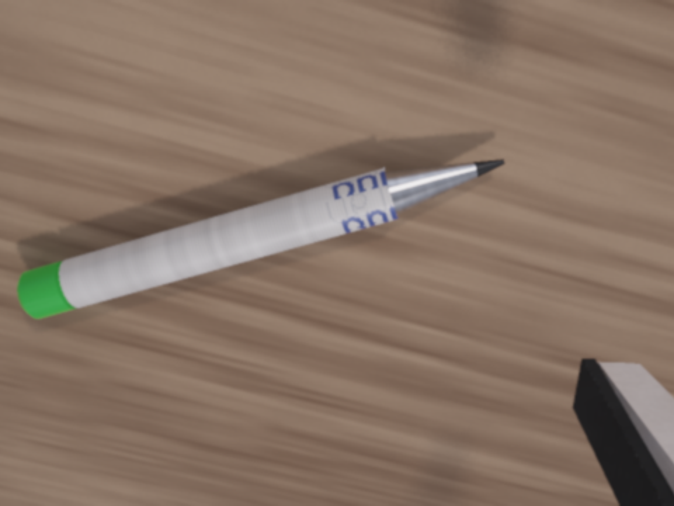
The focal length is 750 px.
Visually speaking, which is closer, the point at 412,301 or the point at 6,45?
the point at 6,45

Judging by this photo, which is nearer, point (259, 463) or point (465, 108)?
point (465, 108)

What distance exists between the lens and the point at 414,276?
0.159 m

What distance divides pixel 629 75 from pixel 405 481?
4.12 inches

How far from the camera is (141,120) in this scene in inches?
5.71

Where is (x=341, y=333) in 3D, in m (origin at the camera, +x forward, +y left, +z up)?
(0.165, -0.001, -0.018)

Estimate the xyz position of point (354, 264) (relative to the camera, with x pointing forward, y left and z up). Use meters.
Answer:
(0.158, -0.004, -0.003)

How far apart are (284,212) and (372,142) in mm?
22

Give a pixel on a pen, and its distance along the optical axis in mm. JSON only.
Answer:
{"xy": [238, 236], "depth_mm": 145}

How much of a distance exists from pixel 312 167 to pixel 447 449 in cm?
7.6

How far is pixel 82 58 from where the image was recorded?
0.460ft

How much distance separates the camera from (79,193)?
15.1cm

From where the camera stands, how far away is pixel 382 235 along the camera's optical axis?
155 mm

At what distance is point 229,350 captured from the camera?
6.57 inches

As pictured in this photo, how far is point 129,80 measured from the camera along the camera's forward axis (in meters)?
0.142

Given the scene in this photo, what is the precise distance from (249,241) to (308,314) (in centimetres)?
2.6

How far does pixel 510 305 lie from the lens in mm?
162
